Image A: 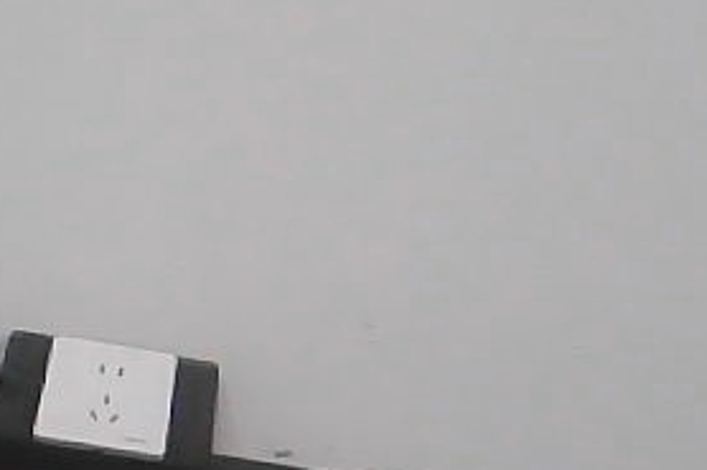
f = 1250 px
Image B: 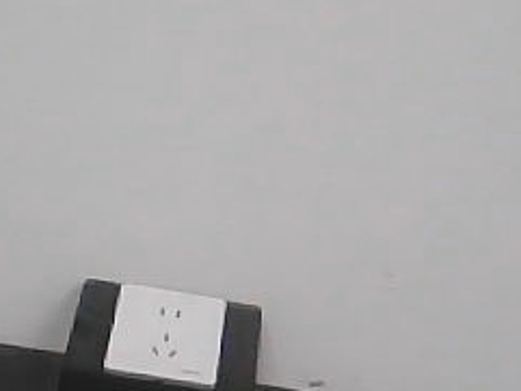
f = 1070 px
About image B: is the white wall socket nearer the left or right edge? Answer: left
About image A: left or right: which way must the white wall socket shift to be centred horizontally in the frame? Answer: right
